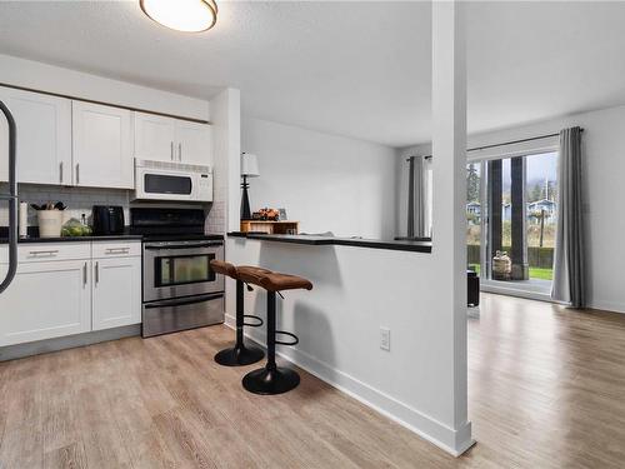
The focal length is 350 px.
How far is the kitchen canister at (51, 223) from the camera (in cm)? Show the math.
Edges: (49, 209), (49, 238)
Actual size ~ 24.7 cm
Apparent size = 238 - 209 = 29 px
Depth = focal length * actual size / apparent size = 350 * 24.7 / 29 = 298.1 cm
